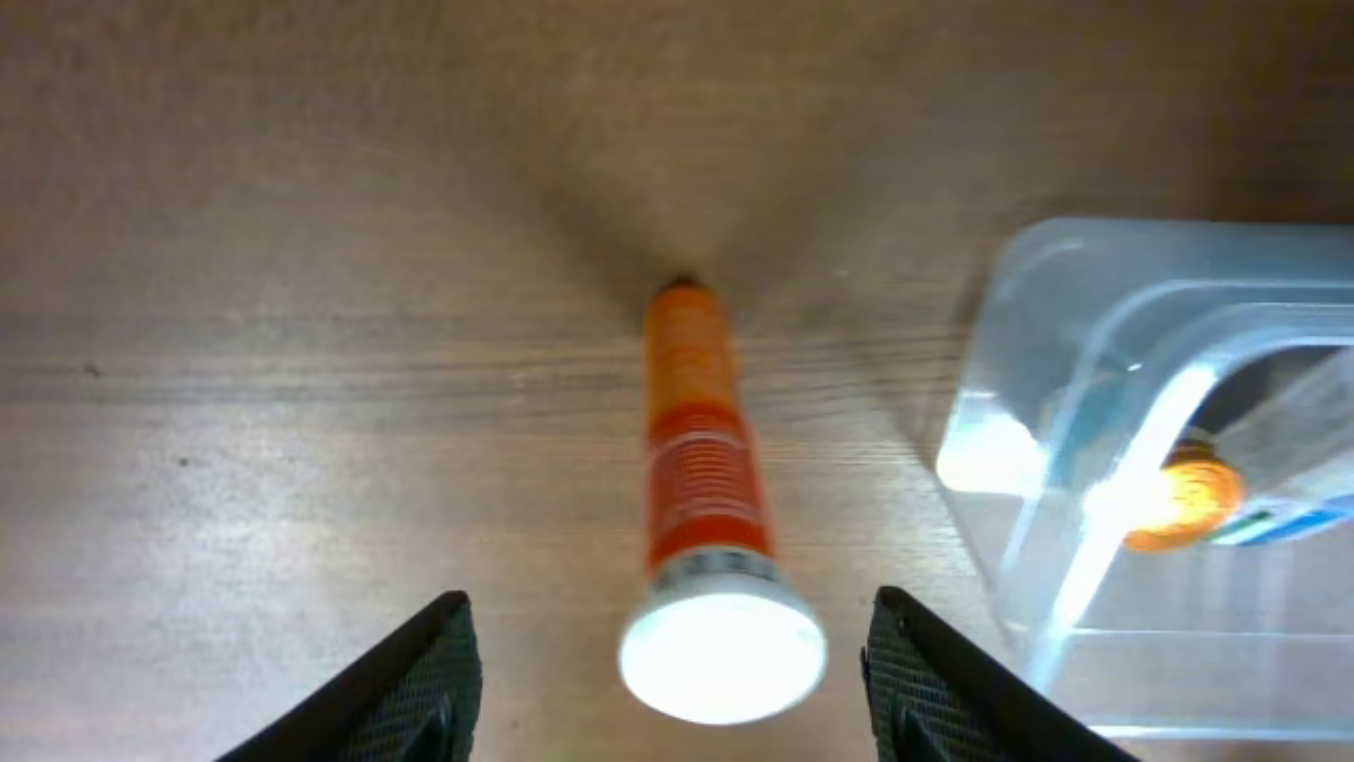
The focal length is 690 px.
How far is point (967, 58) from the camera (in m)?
0.199
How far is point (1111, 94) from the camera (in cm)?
20.4
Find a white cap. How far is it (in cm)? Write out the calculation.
Location: (722, 642)
Endpoints: (620, 649), (826, 649)
Span in the image = 826 − 620 = 206 px
Physical span ≈ 3.5 cm
Depth = focal length × physical span / span in the image = 690 × 3.5 / 206 = 11.7 cm
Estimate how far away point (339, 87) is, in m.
0.200
